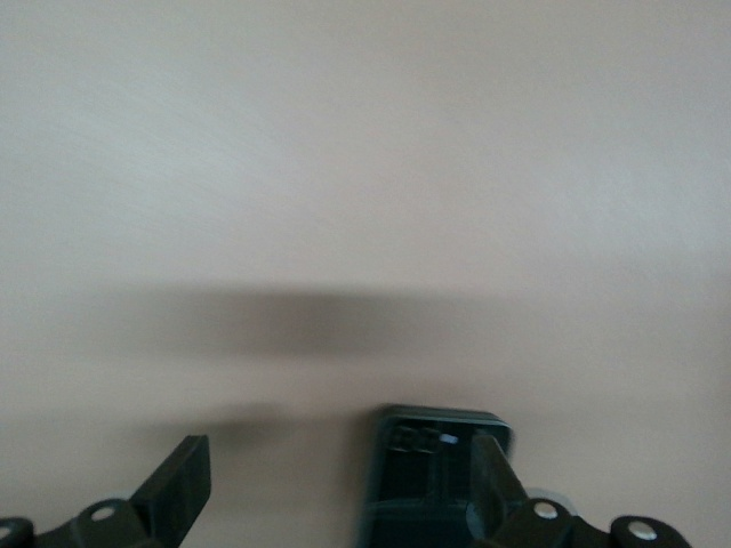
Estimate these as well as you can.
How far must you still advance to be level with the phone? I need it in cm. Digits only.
3.6
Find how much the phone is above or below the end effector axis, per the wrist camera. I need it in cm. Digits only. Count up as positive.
-4.7
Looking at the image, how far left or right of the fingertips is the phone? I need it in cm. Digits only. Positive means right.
+3.3
